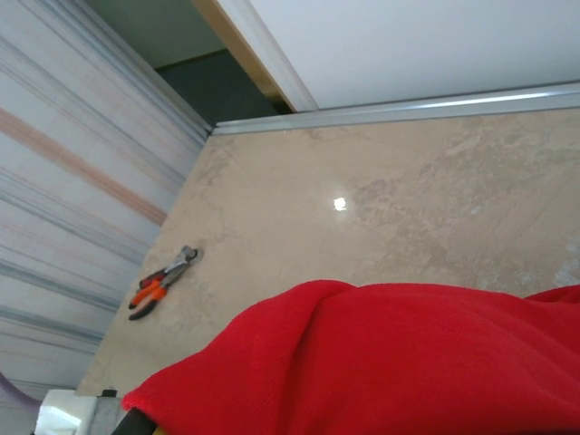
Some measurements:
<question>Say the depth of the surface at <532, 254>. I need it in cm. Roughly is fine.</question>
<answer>40 centimeters</answer>
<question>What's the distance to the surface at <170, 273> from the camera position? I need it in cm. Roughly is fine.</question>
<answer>68 centimeters</answer>
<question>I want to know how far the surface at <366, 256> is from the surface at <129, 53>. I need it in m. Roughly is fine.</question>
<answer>0.64 meters</answer>
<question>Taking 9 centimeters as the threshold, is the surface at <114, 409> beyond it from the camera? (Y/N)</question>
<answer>Y</answer>
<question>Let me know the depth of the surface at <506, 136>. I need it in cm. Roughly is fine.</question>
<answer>48 centimeters</answer>
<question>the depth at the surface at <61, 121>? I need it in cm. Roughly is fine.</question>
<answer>68 centimeters</answer>
